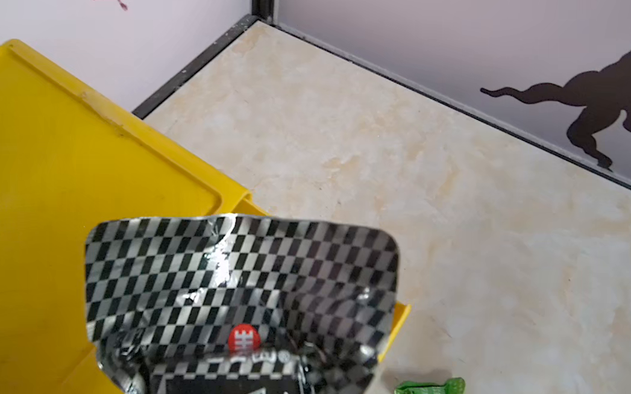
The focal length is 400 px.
What distance separates point [178, 344] from the camera?
8.3 cm.
What distance separates point [501, 368] from the camera?
41.3 cm.
What distance separates point [417, 382] from the camera?
39.1 cm.
What distance separates point [426, 311] from the camera?
43.2 cm.
What distance separates point [573, 340] from the camera?
44.4 cm.
What distance separates point [530, 75] from the camera?
62.2 cm.
camera to point [308, 128] distance pls
55.1 cm from the camera.
